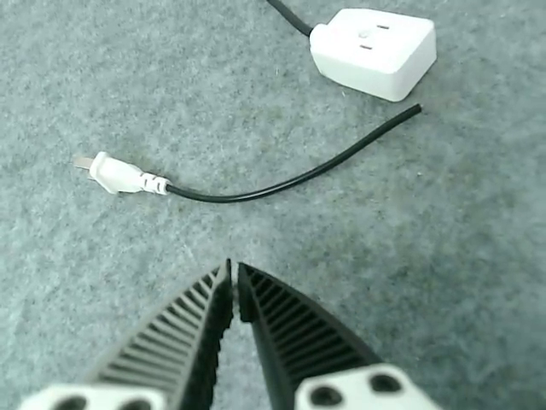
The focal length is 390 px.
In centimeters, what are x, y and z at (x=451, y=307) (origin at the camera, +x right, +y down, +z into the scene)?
(6.9, 3.9, 14.4)

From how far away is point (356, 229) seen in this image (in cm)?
16.3

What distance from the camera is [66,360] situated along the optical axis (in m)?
0.19

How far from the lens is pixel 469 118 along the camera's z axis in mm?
162

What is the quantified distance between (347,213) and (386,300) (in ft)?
0.13

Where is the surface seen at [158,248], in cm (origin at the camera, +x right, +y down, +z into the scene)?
(-5.3, 2.3, 19.3)

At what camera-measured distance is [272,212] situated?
0.583ft

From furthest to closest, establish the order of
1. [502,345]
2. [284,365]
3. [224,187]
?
1. [224,187]
2. [502,345]
3. [284,365]

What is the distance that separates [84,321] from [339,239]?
0.436 feet

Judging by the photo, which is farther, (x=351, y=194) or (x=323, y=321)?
(x=351, y=194)

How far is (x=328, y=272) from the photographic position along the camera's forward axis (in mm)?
162

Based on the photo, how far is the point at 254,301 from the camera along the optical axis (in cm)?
10.9

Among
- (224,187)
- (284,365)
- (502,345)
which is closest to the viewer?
(284,365)

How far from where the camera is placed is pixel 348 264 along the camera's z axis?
0.16 m

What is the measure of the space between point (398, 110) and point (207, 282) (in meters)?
0.12

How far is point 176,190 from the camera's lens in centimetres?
19.5

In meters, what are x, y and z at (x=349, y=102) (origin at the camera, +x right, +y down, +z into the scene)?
(0.040, -0.047, 0.185)

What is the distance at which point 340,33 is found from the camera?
17.2 cm

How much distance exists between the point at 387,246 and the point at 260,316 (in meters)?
0.08

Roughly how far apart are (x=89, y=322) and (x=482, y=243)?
181mm

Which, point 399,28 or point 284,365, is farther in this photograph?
point 399,28

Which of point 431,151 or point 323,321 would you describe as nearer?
point 323,321
